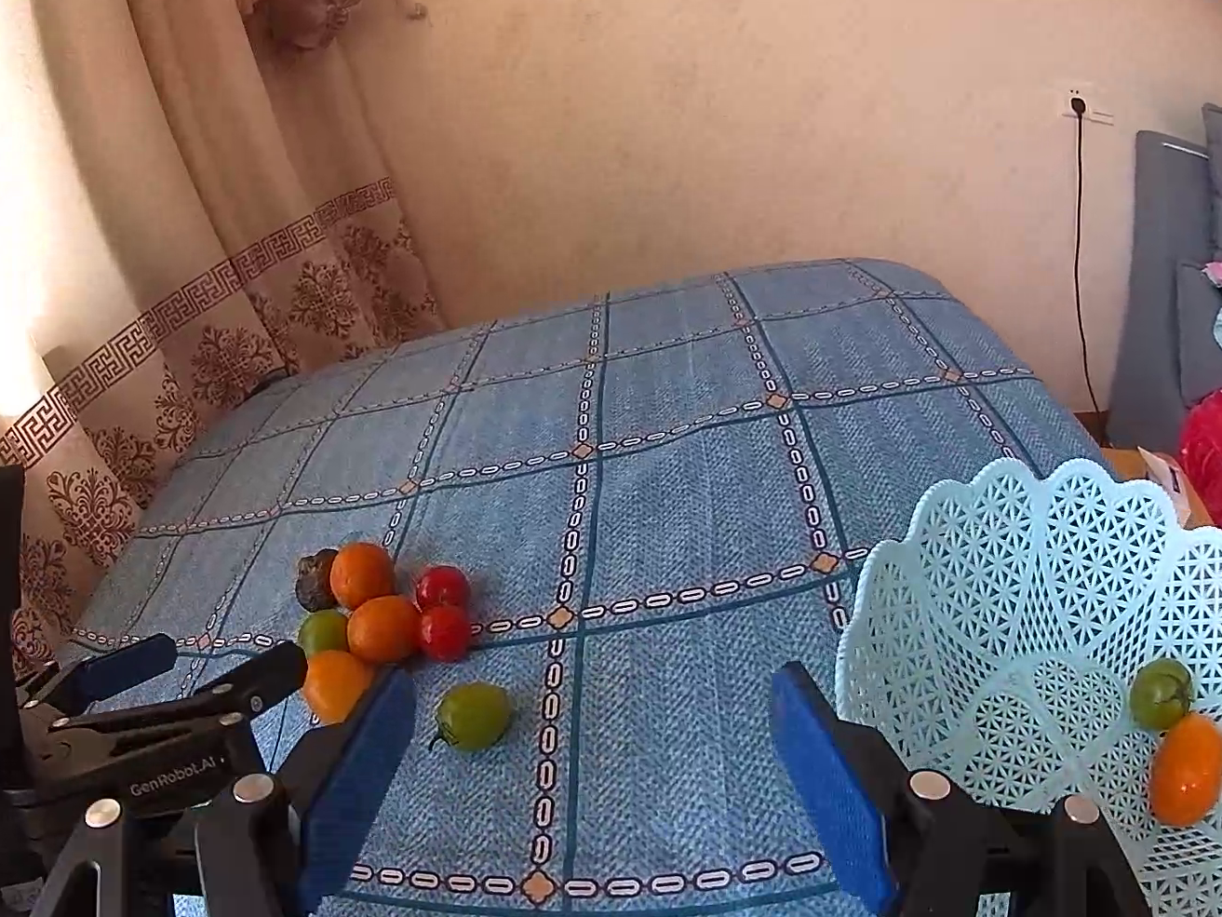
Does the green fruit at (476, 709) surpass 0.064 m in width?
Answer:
No
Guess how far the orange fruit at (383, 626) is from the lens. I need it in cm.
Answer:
26.1 cm
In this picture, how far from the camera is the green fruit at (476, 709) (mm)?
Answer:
223 mm
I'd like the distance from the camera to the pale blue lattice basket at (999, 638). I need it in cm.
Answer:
18.1 cm
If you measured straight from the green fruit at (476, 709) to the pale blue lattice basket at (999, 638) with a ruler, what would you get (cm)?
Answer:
21.4 cm
